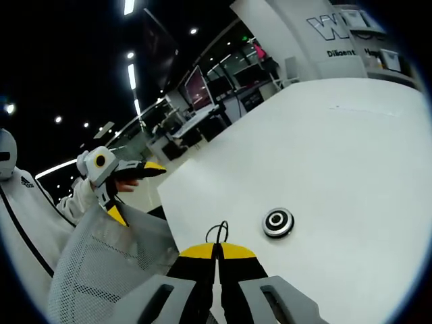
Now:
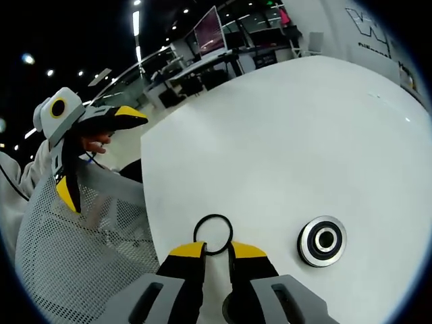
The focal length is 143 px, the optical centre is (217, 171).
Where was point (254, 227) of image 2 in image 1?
[239, 226]
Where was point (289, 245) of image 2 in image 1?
[260, 230]
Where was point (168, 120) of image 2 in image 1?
[178, 172]
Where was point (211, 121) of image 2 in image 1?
[210, 170]
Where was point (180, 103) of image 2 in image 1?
[183, 155]
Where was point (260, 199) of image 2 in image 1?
[242, 210]
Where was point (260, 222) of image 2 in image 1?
[242, 222]
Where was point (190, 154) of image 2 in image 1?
[198, 195]
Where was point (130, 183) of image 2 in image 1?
[157, 220]
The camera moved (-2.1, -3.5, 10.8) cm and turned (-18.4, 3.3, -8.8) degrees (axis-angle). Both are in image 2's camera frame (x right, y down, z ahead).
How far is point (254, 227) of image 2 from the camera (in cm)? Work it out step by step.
In image 1: (239, 226)
Lens distortion: too large to triangulate
Depth by eye ≈ 12.5 cm
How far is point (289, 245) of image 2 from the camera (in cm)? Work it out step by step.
In image 1: (260, 230)
Lens distortion: too large to triangulate
Depth by eye ≈ 10.1 cm
